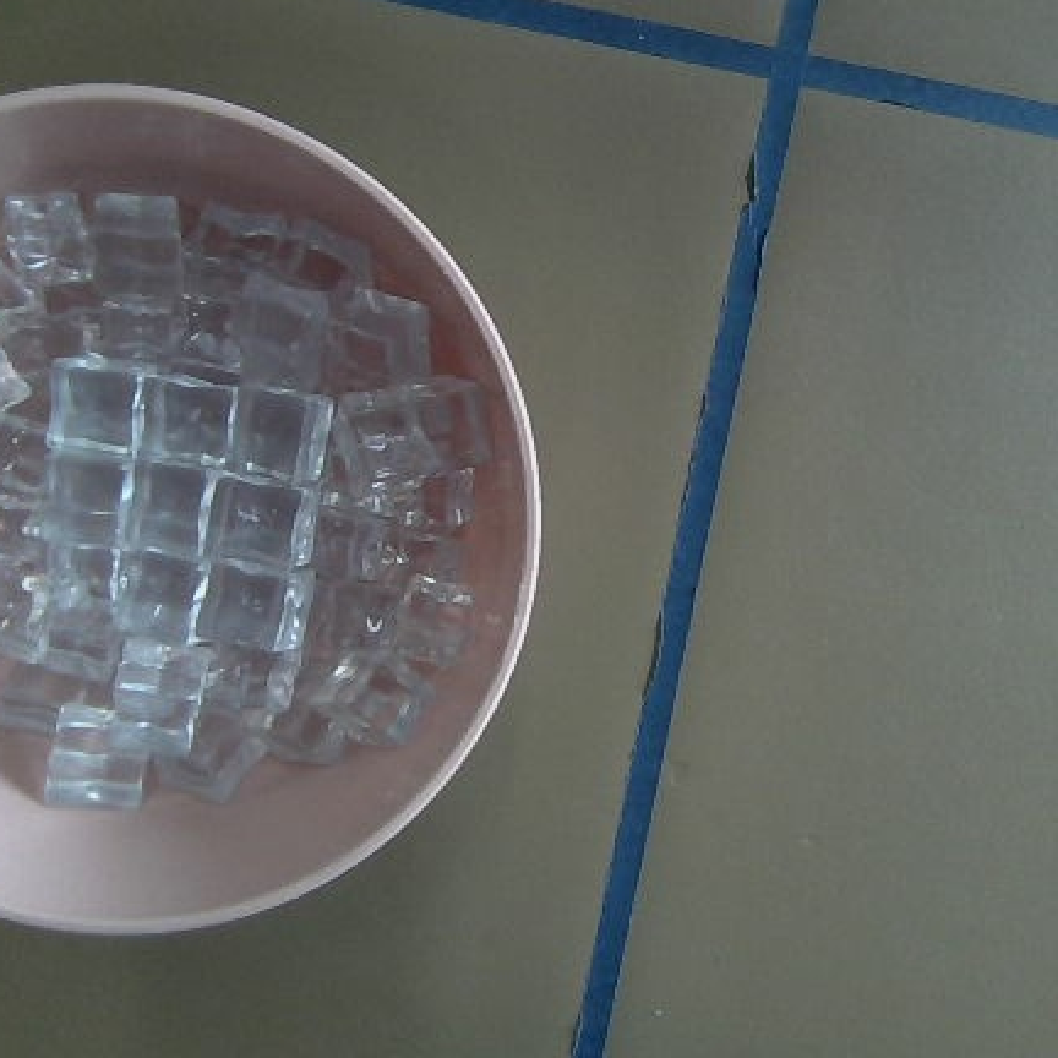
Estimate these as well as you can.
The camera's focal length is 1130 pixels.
### In a per-half count of items, which half's total, right or left, does the ice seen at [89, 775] not add to?
right

### To tow the ice toward the nearer side edge of the picture, do you pull it right?
no

